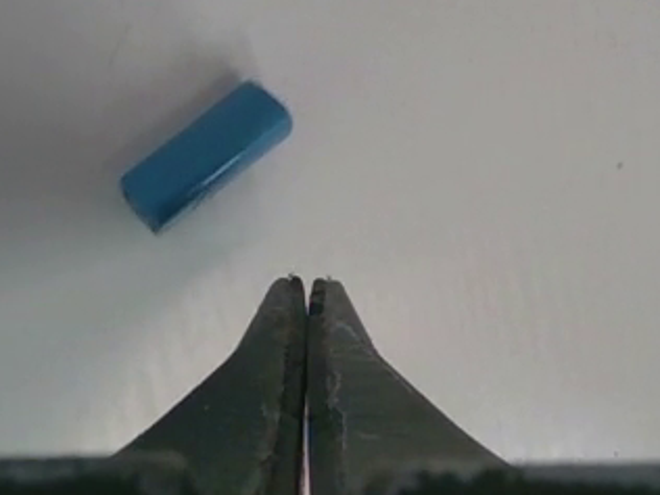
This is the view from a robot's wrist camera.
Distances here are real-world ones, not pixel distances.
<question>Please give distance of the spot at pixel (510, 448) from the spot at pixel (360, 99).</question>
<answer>9.1 cm</answer>
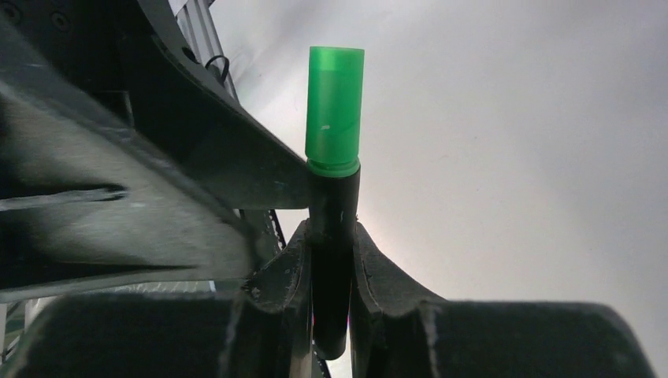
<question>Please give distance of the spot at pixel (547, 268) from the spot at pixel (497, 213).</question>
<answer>5.4 cm</answer>
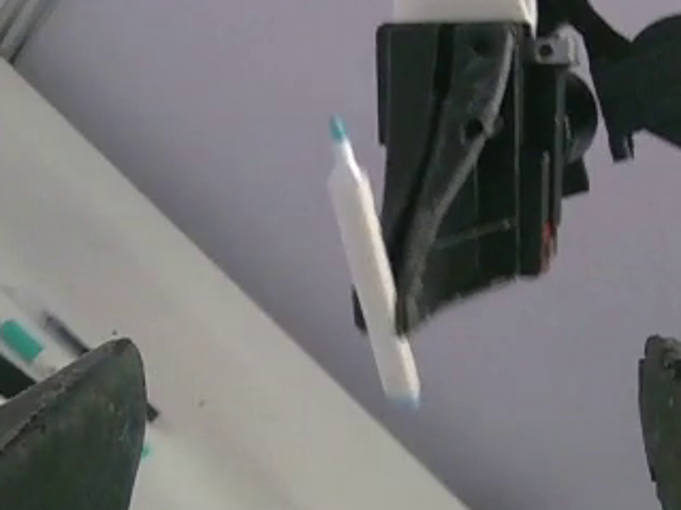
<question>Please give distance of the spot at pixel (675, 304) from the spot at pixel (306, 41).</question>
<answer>40.3 cm</answer>
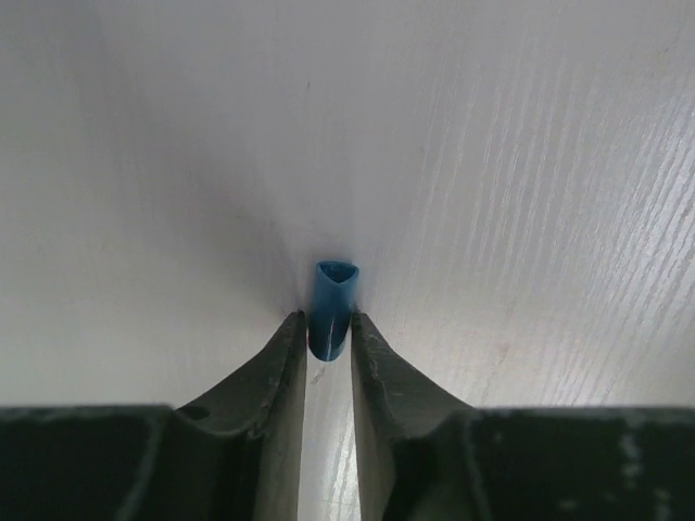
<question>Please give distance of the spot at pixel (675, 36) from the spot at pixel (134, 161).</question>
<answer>13.7 cm</answer>
